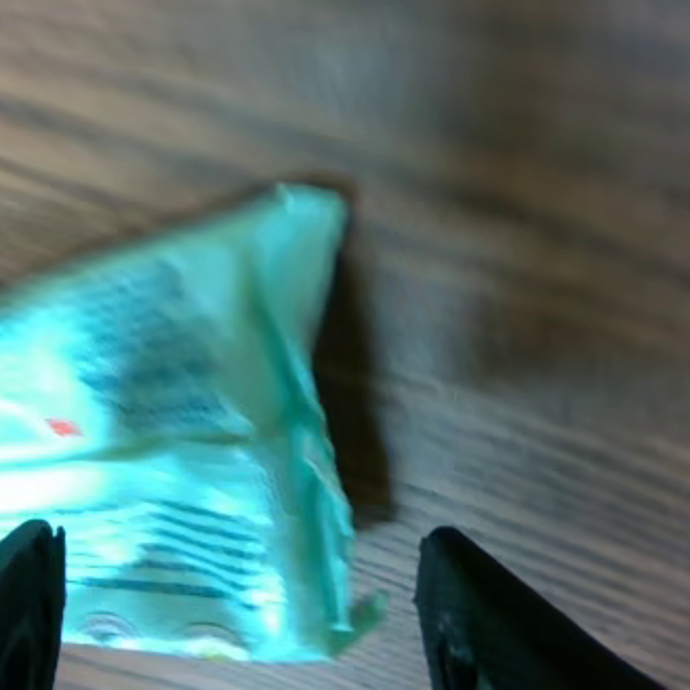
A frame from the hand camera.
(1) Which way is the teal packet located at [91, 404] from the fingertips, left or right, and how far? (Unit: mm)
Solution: It comes to 27 mm left.
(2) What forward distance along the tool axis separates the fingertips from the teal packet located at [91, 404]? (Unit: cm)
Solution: Something like 2.8 cm.
